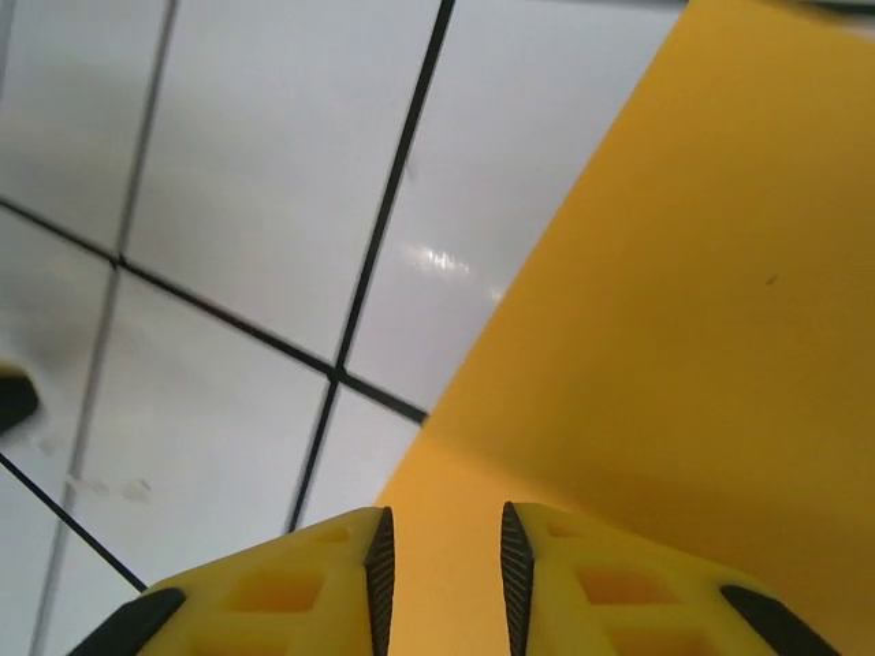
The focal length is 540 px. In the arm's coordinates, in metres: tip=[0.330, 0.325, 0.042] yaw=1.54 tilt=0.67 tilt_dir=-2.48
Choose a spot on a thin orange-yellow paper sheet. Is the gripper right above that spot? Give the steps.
Thin orange-yellow paper sheet: pixel (666, 381)
Where the gripper would land: (511, 491)
Error right in the image ≈ 0.033 m
Error up in the image ≈ 0.025 m
Image right, in the arm's axes = (cos(yaw), sin(yaw)) = (cos(1.54), sin(1.54)) = (0.031, 1.000)
Image up, in the arm's axes = (-sin(yaw), cos(yaw)) = (-1.000, 0.031)
Move = error right × image right + error up × image up = 0.033 × (0.031, 1.000) + 0.025 × (-1.000, 0.031) = (-0.024, 0.034) m
Goal = tip + move = (0.330, 0.325) + (-0.024, 0.034) = (0.306, 0.359) m
Distance to move = √((-0.024)² + 0.034²) = 0.042 m
Lined up (within 0.02 m)? 0.042 ≥ 0.02, so no
